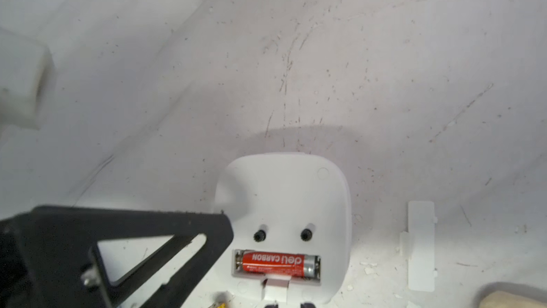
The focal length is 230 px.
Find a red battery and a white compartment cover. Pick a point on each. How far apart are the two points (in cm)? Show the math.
Red battery: at (277, 265), depth ~ 14.7 cm
White compartment cover: at (421, 247), depth ~ 16.4 cm
Offset across the image ~ 10.1 cm
Depth offset = 16.4 - 14.7 = 1.7 cm
Total distance = sqrt(offset across the image**2 + depth offset**2) = sqrt(10.1**2 + 1.7**2) = 10.2 cm
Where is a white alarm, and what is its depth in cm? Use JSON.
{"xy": [283, 200], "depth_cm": 14.9}
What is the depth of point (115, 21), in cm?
23.6
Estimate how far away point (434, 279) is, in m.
0.161
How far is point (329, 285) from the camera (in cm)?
13.9
